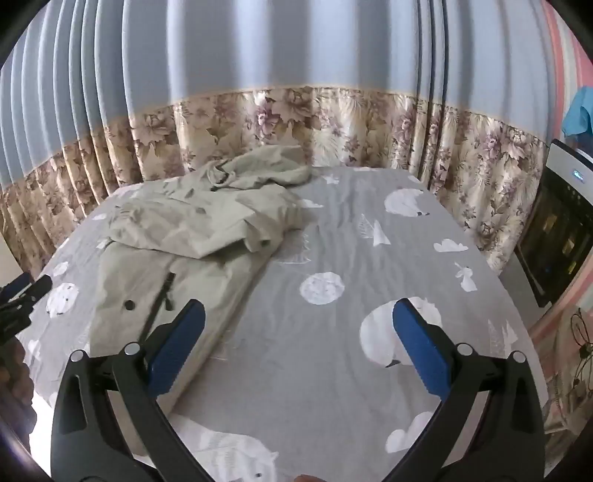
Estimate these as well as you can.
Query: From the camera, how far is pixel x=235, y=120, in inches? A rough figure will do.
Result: 27 inches.
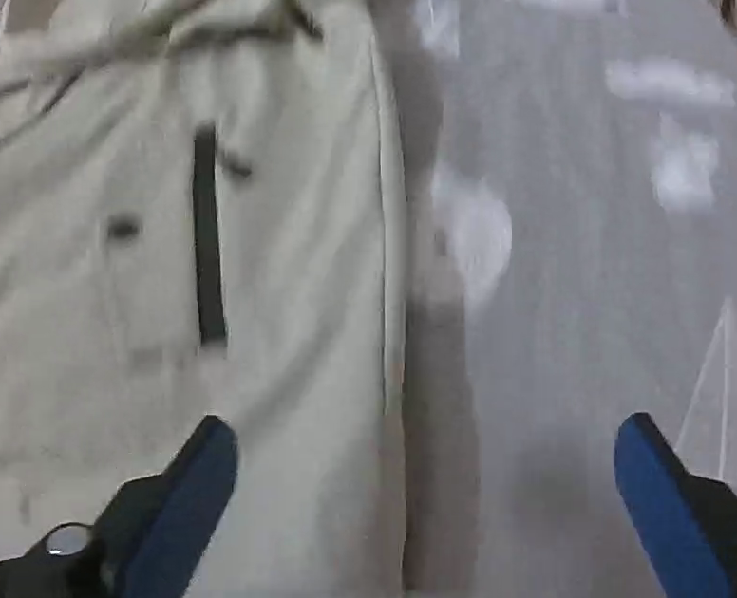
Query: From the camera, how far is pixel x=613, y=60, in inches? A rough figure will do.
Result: 12 inches.
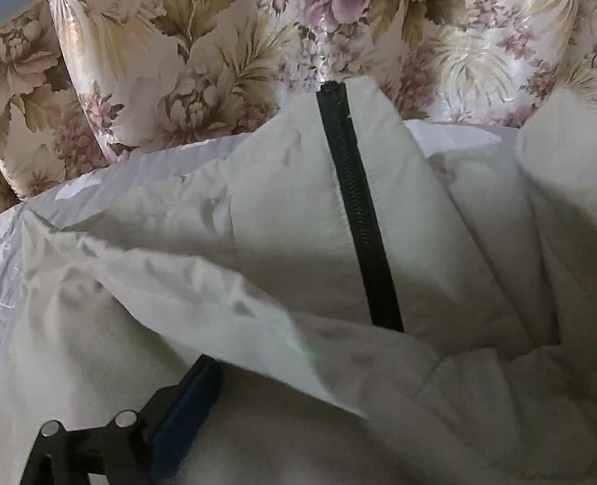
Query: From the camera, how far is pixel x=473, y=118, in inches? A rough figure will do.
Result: 15 inches.
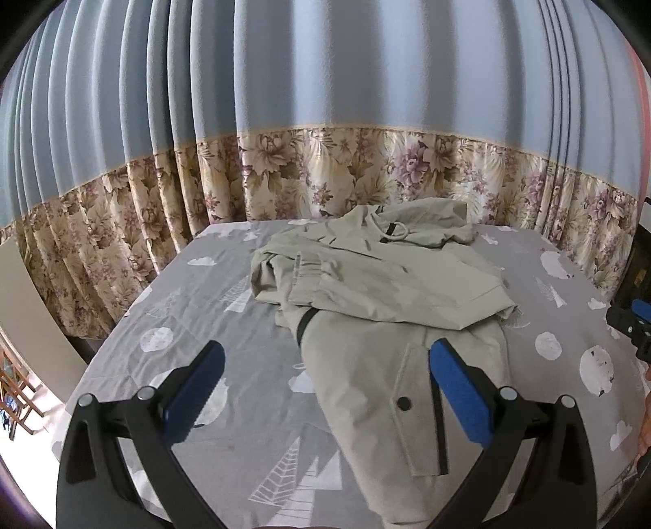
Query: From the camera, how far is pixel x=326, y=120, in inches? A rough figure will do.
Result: 21 inches.
